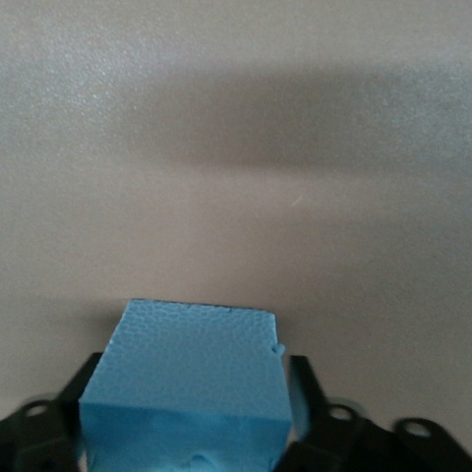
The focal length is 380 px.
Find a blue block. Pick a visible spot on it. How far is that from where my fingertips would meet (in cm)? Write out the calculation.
Where the fingertips would meet: at (199, 384), depth ≈ 16.4 cm
Blue block: at (186, 393), depth ≈ 10.7 cm
Forward = object depth - fingertip depth = 10.7 - 16.4 = -5.7 cm
Right of the fingertips ≈ 0.0 cm
Down from the fingertips ≈ -1.9 cm
Distance = sqrt(forward^2 + right^2 + down^2) = sqrt((-5.7)^2 + 0.0^2 + (-1.9)^2) = 6.0 cm
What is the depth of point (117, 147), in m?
0.13
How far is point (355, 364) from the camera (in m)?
0.15
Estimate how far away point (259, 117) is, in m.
0.12
